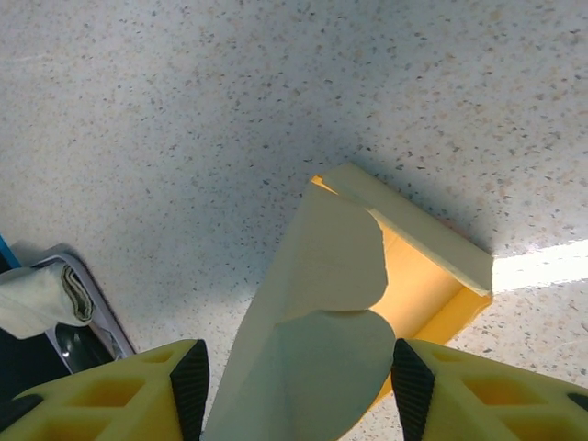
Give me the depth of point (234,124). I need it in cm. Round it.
26

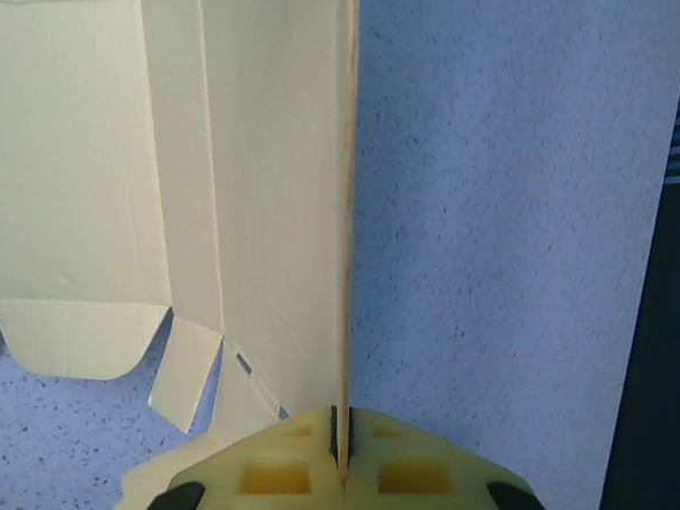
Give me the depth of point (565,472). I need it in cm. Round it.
47

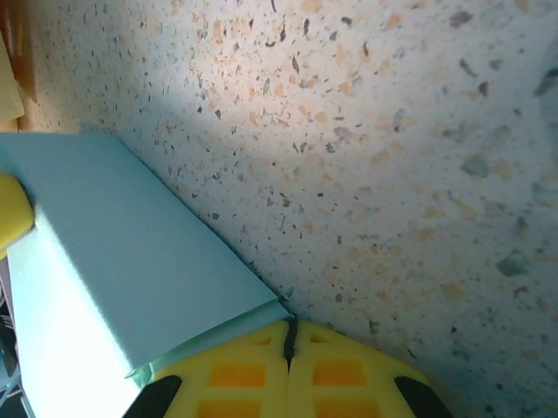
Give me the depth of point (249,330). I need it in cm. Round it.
8

